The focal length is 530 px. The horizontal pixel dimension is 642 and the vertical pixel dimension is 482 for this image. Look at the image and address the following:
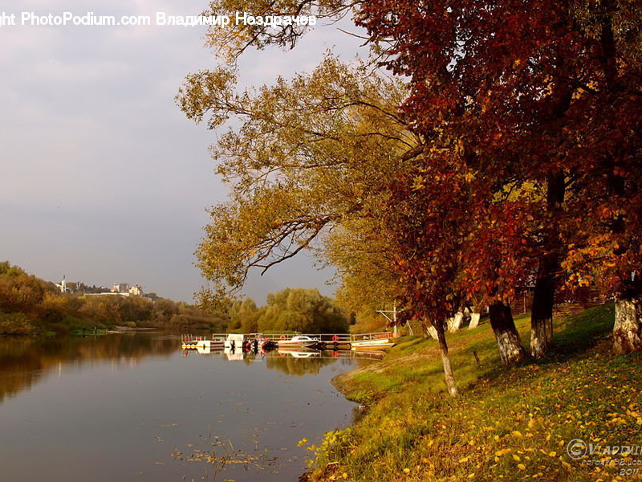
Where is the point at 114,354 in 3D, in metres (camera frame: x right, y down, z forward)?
(-22.95, 12.60, 57.83)

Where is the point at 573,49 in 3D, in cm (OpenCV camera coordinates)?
(543, -412, 1147)

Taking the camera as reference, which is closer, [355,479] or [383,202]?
[355,479]

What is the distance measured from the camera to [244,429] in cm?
1951

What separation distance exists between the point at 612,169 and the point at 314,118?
8.26 m

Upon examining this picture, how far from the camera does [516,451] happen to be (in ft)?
27.0

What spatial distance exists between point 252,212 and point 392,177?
415cm

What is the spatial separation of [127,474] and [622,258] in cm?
1353

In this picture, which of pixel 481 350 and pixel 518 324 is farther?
pixel 518 324

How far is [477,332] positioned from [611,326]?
1509cm

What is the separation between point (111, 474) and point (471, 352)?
1531cm

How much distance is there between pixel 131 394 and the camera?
30284 millimetres

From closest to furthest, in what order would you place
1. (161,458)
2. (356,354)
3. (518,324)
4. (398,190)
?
1. (398,190)
2. (161,458)
3. (518,324)
4. (356,354)

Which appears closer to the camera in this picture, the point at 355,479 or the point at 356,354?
the point at 355,479

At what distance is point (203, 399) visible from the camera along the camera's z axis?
1087 inches

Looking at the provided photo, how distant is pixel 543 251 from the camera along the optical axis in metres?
11.3

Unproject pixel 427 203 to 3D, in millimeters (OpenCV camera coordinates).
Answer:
(2625, -923, 13077)

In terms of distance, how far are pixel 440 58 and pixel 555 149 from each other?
11.3ft

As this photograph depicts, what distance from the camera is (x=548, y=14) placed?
431 inches

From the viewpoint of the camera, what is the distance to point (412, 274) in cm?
1257

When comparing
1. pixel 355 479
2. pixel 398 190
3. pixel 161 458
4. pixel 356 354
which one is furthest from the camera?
pixel 356 354

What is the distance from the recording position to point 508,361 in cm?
1581

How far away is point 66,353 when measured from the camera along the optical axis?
5692 centimetres
